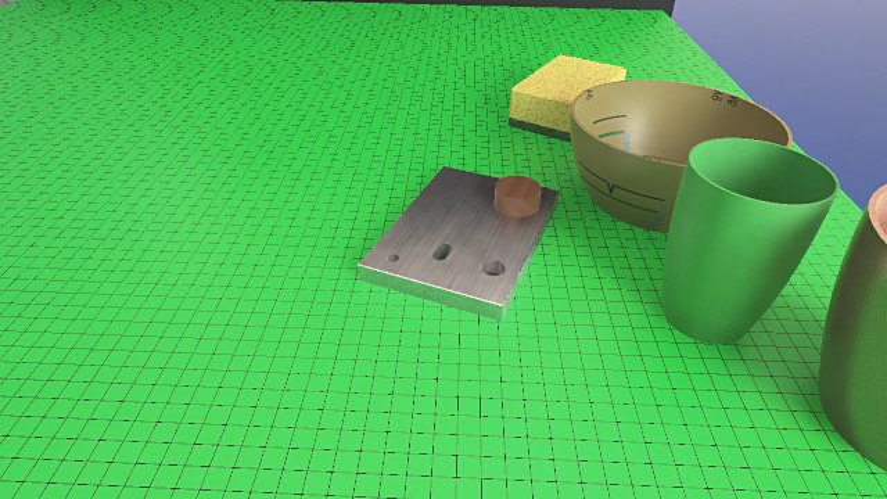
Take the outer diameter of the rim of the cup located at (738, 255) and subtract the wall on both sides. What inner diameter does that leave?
2.1 inches
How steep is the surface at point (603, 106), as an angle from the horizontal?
79 degrees
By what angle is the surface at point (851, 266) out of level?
86 degrees
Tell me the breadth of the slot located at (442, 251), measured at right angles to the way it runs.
0.3 inches
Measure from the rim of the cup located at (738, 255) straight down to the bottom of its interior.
3.0 inches
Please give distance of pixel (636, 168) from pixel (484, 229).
3.4 inches
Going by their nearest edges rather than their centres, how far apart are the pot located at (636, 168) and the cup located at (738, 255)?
0.9 inches
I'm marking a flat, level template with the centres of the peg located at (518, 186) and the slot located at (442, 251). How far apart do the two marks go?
2.5 inches
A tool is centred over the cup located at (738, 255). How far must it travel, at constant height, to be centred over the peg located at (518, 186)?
4.6 inches
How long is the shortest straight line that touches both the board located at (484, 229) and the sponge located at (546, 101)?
3.4 inches
